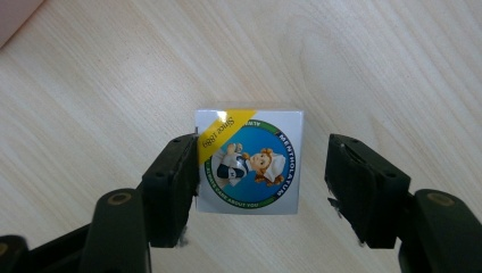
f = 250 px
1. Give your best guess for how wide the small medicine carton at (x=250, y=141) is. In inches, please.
1.3 inches
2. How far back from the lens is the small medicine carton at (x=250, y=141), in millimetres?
83 millimetres
